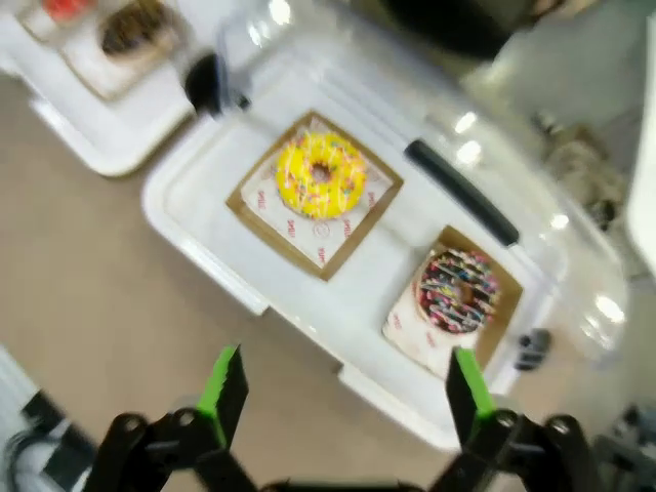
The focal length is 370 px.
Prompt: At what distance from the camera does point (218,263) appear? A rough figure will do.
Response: 354 millimetres

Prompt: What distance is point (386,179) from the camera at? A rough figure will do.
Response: 400 millimetres

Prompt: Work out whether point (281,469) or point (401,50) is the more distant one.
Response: point (281,469)

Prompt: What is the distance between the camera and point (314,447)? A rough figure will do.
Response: 371 millimetres

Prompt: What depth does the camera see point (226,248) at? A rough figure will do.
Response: 371 millimetres

